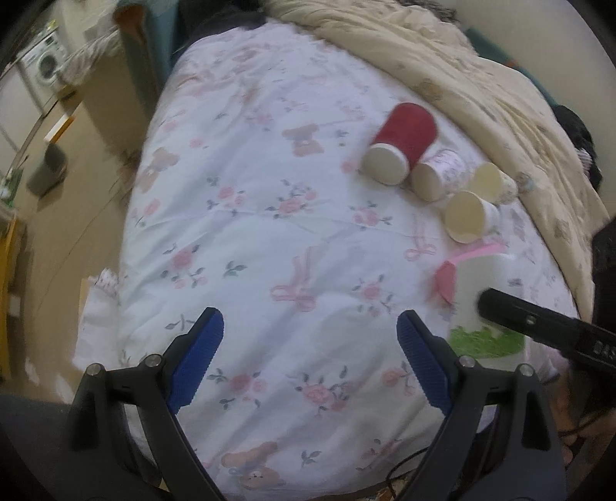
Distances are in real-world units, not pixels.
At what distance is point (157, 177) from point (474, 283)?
1.026 feet

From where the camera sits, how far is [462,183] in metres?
0.27

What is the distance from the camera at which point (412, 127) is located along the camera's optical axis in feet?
0.90

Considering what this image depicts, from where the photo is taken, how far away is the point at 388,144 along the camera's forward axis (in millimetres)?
254

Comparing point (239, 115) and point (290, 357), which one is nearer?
point (290, 357)

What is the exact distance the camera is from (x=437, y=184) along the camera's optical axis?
0.26 m

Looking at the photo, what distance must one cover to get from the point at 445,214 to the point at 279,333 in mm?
275

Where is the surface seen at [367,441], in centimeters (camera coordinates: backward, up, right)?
(-16.5, -18.5, 5.5)

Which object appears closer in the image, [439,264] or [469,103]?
[439,264]

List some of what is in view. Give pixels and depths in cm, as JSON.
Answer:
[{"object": "quilt", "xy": [270, 216], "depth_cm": 25.0}, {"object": "beige blanket", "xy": [462, 77], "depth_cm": 39.7}]

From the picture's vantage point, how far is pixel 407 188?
0.996ft

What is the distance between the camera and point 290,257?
9.22 inches

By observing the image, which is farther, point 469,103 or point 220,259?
point 469,103

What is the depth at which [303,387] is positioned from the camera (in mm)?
187

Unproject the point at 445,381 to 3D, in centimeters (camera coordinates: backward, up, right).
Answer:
(-6.1, -4.6, 4.6)

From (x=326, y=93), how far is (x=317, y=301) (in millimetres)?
346

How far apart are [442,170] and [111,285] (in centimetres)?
72.4

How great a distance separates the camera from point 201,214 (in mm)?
229
